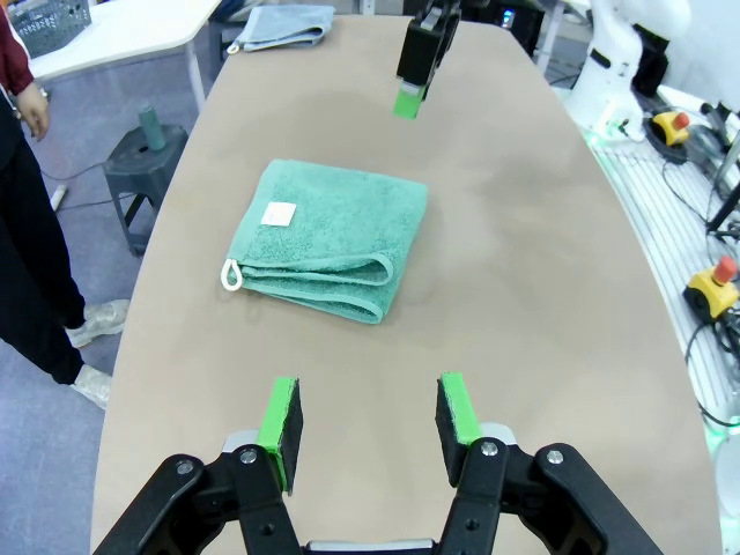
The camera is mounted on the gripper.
Suppose you stand behind the camera facing the same way. Which shoulder, left or right, is the dark grey basket @ [47, 31] farther from?
[A] right [B] left
A
Should a person facing the camera turn left to look at the stool @ [140, 170]?
[A] yes [B] no
B
To protect a centred gripper from the stool @ [140, 170], on which side should a bumper pad go, left or right?
[A] right [B] left
B
Suppose the photo fades out column by column, beginning on the left. Is the dark grey basket @ [47, 31] gone before the middle of the picture?
[A] no [B] yes
B
